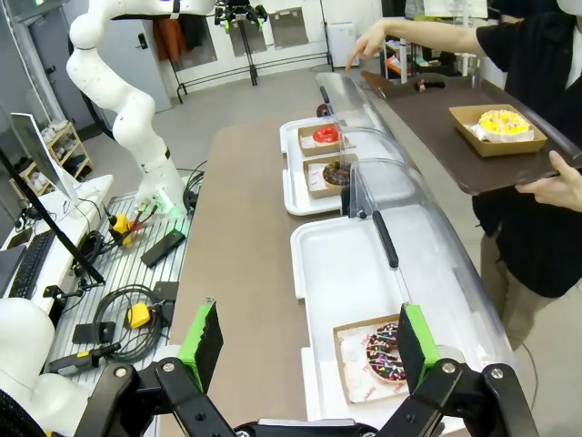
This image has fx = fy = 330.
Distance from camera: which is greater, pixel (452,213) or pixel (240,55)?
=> pixel (240,55)
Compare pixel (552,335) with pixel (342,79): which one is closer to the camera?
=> pixel (342,79)
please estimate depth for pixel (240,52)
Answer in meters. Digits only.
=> 3.89
